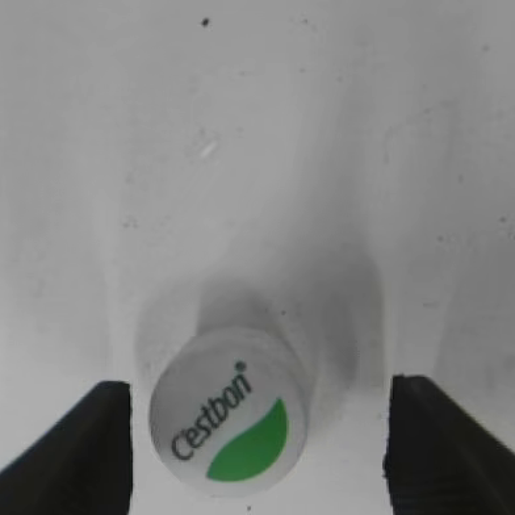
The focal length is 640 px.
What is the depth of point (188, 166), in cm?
12.1
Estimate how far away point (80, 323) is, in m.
0.13
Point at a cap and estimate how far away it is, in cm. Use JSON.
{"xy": [227, 428], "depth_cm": 11.9}
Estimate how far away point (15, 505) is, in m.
0.08
